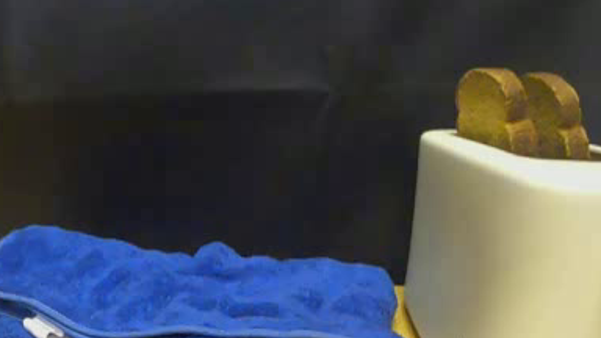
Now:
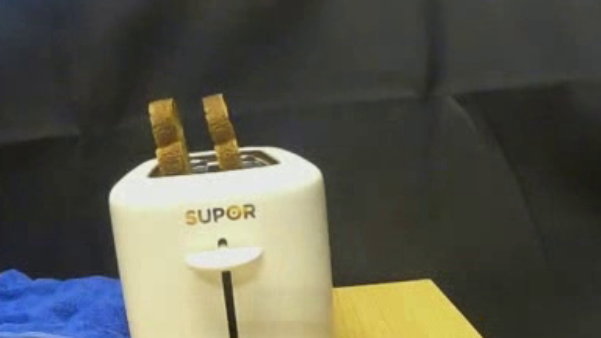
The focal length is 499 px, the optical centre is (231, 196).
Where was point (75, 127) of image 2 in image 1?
[326, 83]
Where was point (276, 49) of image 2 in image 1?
[547, 33]
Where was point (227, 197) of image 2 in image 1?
out of view
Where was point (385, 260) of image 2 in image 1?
out of view
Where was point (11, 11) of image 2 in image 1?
out of view
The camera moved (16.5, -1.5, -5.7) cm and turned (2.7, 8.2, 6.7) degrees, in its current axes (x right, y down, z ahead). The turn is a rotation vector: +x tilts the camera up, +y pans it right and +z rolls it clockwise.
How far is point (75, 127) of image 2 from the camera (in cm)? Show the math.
In image 1: (326, 83)
Lens distortion: too large to triangulate
Estimated depth ≈ 47.2 cm
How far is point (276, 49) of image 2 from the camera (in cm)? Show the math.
In image 1: (547, 33)
Lens distortion: too large to triangulate
Estimated depth ≈ 46.3 cm
